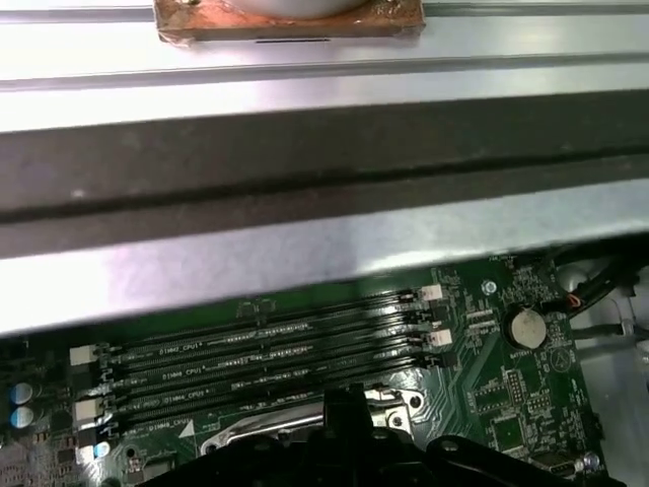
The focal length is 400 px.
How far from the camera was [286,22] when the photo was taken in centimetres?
22.8

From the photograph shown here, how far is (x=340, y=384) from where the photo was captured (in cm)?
17.9

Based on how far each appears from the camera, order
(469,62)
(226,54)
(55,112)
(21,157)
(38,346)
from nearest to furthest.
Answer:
(21,157)
(38,346)
(55,112)
(226,54)
(469,62)

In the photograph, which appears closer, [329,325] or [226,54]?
[329,325]

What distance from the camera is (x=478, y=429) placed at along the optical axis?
0.194m

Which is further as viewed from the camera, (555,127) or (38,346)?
(38,346)

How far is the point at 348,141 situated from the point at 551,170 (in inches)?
1.01

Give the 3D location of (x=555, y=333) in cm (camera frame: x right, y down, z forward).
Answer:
(12.3, 4.5, 21.2)

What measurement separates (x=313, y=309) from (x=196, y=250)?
0.498 feet

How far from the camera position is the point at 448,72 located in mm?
254

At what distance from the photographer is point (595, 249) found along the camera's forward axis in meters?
0.244

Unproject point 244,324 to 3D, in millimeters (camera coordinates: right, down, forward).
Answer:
(-35, 34, 181)

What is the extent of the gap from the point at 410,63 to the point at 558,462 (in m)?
0.233

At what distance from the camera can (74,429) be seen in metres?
0.163

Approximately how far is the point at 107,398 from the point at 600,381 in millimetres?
254

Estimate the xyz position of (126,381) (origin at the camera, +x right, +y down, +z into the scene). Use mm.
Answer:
(-81, 56, 165)

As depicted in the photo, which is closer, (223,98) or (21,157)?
(21,157)

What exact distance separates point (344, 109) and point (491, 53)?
26.8 cm

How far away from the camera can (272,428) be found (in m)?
0.170

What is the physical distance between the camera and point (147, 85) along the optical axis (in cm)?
21.5

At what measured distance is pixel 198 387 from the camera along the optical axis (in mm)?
173

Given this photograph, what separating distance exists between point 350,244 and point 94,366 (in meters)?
0.154

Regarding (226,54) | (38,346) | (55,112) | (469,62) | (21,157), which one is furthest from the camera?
(469,62)
